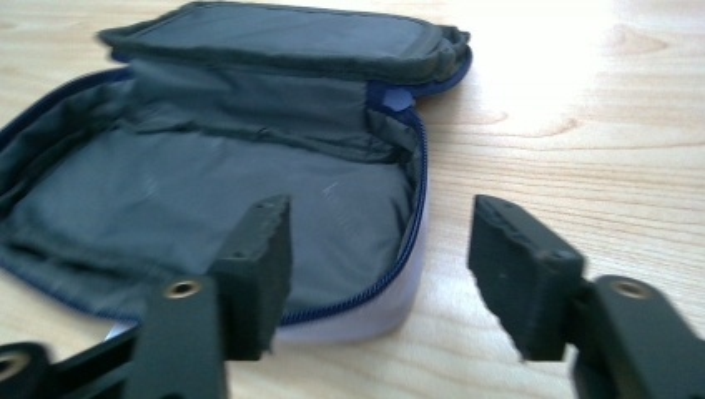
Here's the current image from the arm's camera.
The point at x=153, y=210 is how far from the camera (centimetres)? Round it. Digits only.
19

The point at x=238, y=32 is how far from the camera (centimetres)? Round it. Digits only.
21

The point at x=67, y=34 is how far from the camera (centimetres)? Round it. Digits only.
31

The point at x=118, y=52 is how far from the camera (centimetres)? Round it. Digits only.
21

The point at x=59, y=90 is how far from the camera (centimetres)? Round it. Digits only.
20

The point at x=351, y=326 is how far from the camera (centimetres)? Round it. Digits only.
13

